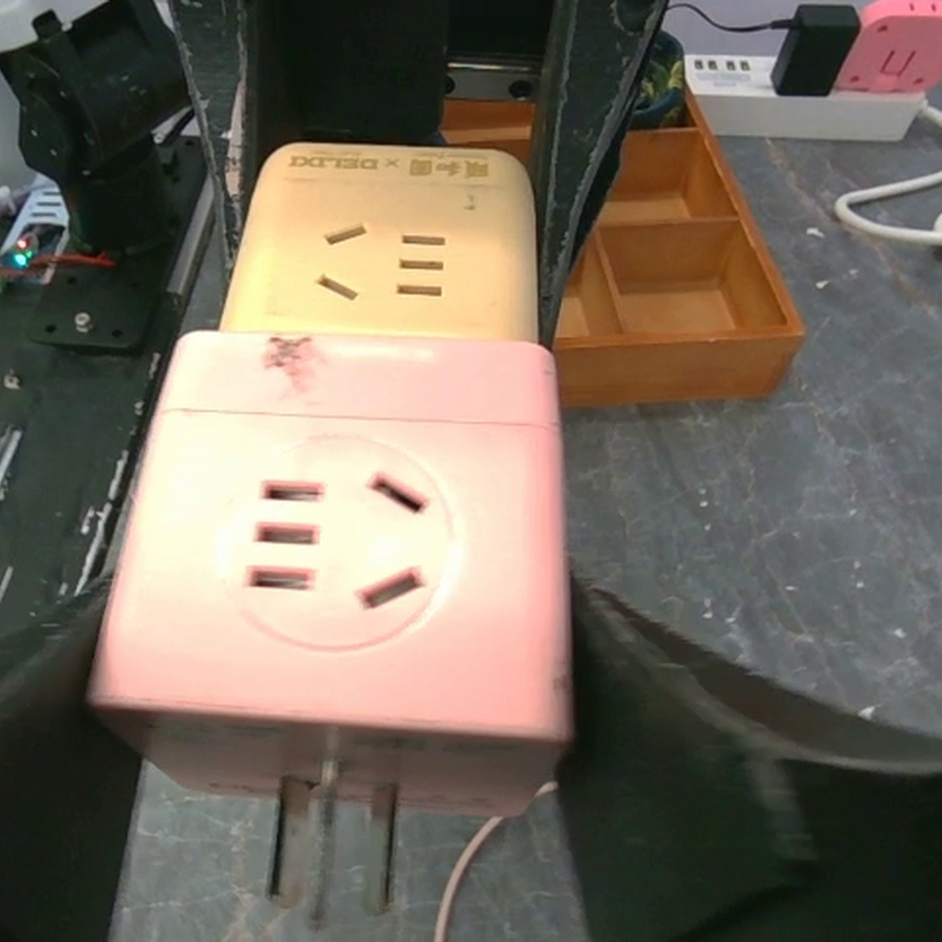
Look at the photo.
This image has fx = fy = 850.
Q: For a two-finger grasp, how wide is the pink plastic socket block at <338, 609> in centimeters?
A: It measures about 5.8 cm.
